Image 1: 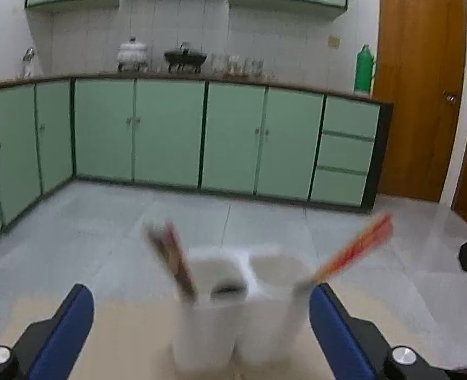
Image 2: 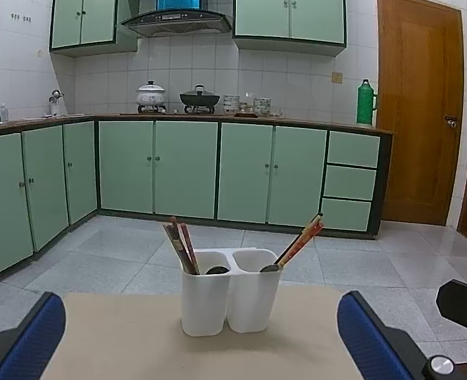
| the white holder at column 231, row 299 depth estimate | 0.48 meters |
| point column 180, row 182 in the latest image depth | 2.36 meters |
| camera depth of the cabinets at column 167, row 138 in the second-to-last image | 2.11 meters |
